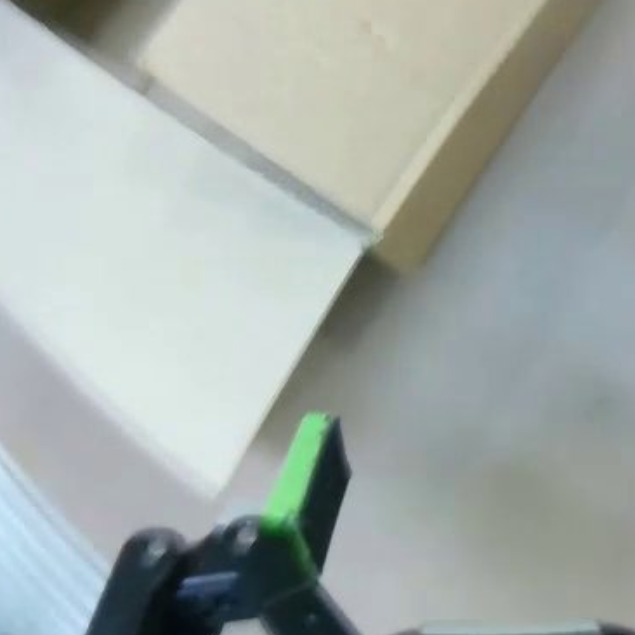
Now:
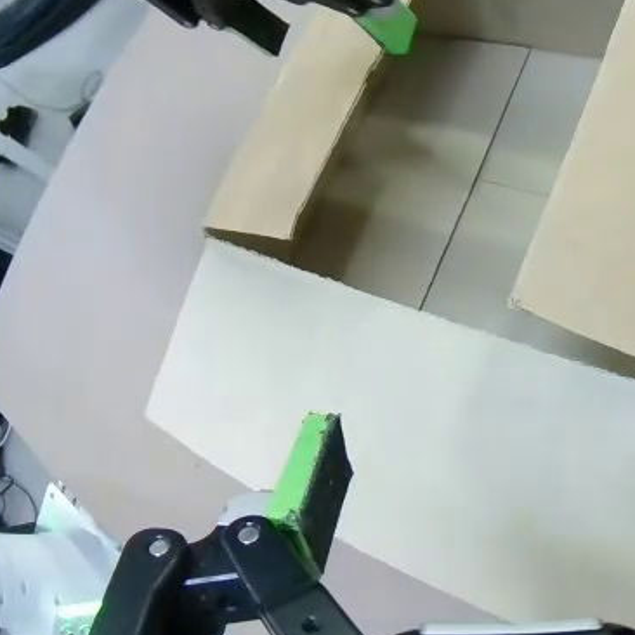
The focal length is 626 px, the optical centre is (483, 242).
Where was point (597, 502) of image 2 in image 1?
[195, 298]
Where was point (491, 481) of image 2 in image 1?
[111, 252]
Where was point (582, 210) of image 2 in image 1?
out of view
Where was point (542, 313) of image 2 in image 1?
[168, 76]
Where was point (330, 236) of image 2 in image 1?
[103, 0]
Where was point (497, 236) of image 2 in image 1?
hidden
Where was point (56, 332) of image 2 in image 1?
out of view
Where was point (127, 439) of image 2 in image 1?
out of view
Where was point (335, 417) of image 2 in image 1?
on the gripper
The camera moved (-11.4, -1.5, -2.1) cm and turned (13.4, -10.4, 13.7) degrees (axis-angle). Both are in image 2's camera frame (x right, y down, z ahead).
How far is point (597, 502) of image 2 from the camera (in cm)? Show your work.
Same point in image 1: (195, 298)
Lens distortion: too large to triangulate
Depth ≈ 26.8 cm
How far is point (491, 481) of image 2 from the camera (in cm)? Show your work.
Same point in image 1: (111, 252)
Lens distortion: too large to triangulate
Depth ≈ 28.5 cm
